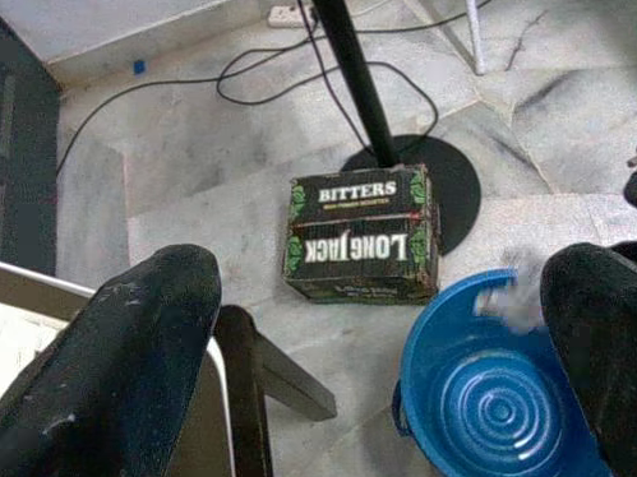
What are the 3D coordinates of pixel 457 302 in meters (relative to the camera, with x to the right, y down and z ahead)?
(0.181, 0.084, 0.667)

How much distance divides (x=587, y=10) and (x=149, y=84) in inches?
39.06

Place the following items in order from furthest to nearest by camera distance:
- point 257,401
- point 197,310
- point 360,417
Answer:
point 360,417
point 257,401
point 197,310

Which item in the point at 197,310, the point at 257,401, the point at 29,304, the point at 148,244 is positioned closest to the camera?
the point at 197,310

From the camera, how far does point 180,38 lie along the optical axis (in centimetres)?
128.4

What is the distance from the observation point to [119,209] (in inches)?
43.49

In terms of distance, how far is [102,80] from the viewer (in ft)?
4.245

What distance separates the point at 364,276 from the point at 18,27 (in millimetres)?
989

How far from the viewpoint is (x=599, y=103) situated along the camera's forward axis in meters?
0.962

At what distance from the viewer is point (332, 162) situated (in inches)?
40.96

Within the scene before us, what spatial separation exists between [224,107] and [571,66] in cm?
73.5

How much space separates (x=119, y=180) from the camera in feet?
3.743

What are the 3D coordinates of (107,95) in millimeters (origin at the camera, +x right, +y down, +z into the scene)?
(-501, -343, 1269)

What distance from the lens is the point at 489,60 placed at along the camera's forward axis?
106.1 cm

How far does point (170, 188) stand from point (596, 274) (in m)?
1.082

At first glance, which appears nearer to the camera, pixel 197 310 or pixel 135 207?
pixel 197 310

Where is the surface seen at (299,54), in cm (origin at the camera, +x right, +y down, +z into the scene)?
(-4.3, -42.2, 119.6)

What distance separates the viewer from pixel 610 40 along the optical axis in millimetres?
1019

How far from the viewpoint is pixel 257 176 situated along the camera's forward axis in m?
1.066

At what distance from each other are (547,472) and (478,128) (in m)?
0.620

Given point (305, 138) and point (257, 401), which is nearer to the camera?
point (257, 401)

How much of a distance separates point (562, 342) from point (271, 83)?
115.1 cm

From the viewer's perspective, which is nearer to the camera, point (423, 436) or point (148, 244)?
point (423, 436)
